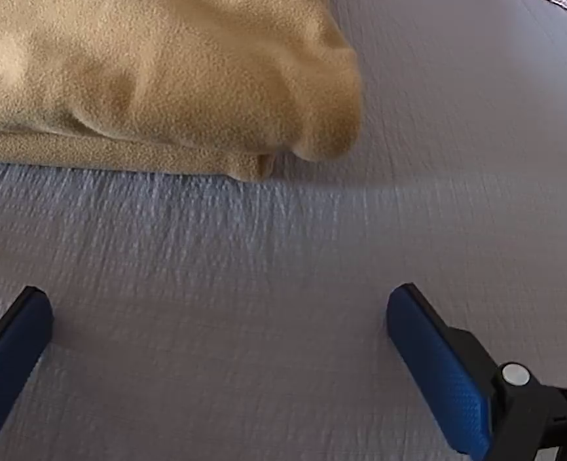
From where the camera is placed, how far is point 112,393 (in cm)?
10.6

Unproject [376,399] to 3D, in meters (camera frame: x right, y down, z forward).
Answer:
(0.030, 0.053, 0.117)

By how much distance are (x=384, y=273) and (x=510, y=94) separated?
148mm

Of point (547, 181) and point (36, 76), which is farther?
point (547, 181)

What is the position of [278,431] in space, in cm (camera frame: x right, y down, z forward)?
(0.1, 5.9, 10.9)

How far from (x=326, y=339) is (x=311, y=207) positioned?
1.89 inches

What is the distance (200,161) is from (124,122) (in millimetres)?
33

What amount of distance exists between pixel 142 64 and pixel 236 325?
0.084 m

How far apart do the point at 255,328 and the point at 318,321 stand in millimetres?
20

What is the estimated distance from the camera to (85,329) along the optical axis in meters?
0.114

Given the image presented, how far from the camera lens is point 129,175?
5.62 inches

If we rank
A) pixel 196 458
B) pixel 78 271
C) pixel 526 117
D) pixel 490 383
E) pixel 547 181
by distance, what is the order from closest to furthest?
pixel 490 383
pixel 196 458
pixel 78 271
pixel 547 181
pixel 526 117

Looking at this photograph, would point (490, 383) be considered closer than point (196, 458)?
Yes

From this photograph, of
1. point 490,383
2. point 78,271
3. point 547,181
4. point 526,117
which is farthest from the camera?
point 526,117

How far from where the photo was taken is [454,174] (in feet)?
0.537

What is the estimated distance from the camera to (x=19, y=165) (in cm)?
13.8

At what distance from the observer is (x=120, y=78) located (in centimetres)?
10.5

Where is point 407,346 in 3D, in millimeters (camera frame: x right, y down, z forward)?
(37, 34, 111)

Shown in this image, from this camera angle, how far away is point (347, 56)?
0.117 m

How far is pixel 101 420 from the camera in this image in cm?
10.2

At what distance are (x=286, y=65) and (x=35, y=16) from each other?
0.097 m

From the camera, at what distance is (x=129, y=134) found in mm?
108
